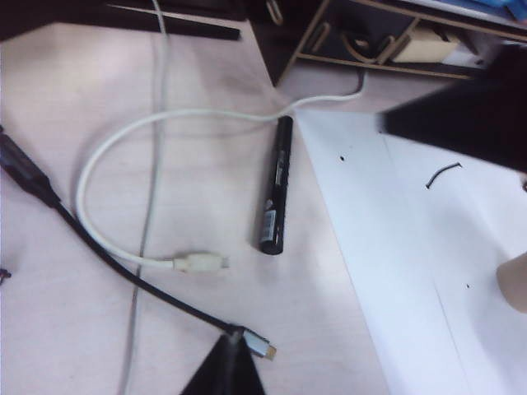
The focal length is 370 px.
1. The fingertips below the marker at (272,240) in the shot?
yes
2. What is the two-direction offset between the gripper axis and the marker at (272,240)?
right by 0.9 cm / down by 8.3 cm
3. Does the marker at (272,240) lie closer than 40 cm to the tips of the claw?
yes
